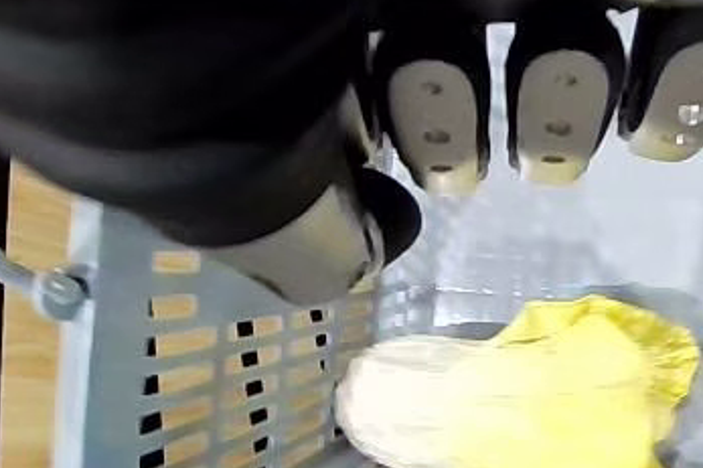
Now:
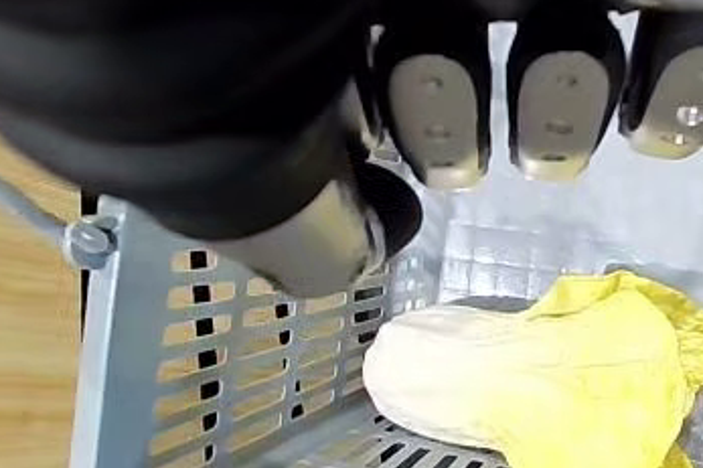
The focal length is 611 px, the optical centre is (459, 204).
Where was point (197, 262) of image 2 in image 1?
hidden
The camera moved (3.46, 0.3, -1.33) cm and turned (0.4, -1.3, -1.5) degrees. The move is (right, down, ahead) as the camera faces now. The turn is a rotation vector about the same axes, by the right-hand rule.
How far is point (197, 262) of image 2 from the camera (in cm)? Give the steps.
Same point in image 1: hidden, so can't triangulate
Depth ~ 27.5 cm
